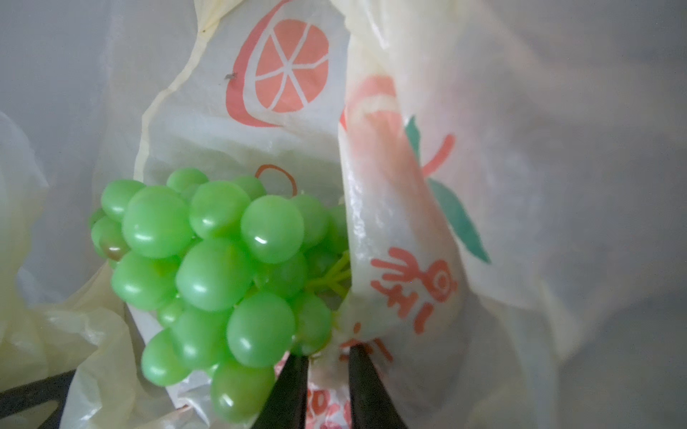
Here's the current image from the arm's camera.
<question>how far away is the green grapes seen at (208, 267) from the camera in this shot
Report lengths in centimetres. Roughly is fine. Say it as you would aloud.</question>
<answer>eight centimetres</answer>
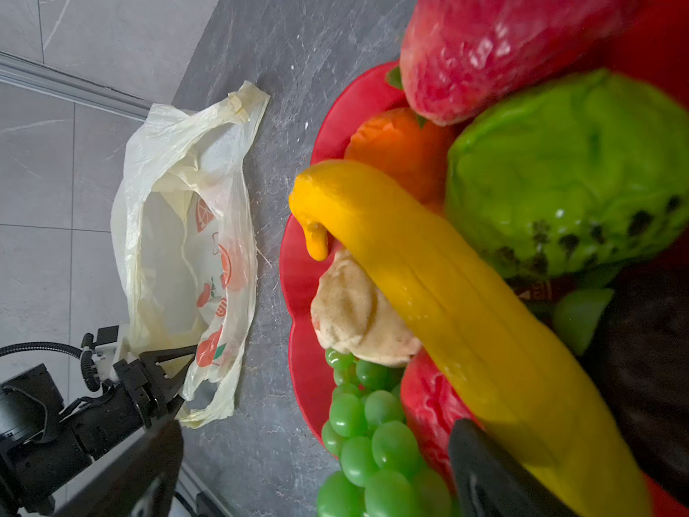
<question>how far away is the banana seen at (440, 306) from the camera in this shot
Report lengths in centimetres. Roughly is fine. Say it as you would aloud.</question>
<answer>nine centimetres</answer>
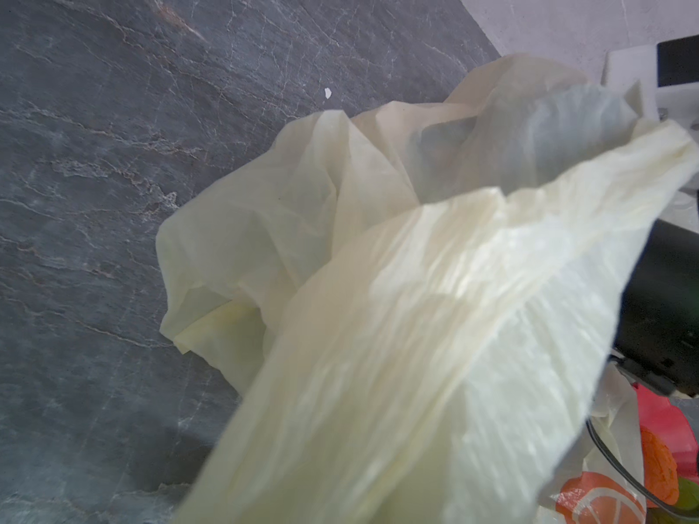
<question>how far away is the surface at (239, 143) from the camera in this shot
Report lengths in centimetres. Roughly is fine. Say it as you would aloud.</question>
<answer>twenty centimetres</answer>
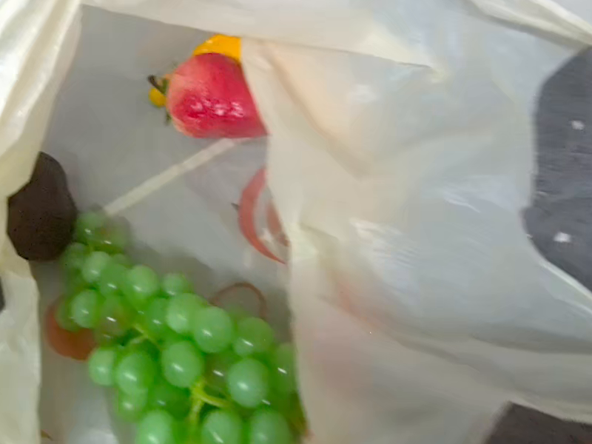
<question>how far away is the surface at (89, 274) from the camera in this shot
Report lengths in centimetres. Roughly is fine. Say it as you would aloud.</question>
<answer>twenty-five centimetres</answer>
